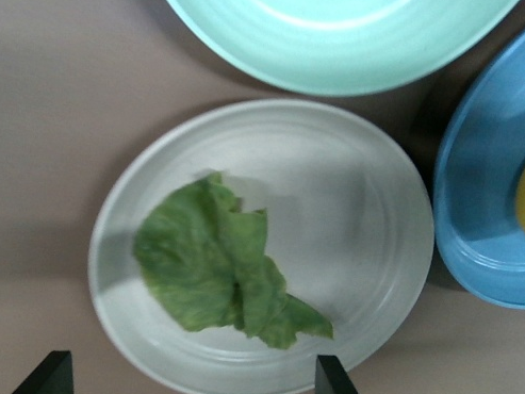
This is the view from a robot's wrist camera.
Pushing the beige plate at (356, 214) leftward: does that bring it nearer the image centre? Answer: Yes.
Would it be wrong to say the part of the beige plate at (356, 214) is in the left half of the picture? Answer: Yes.
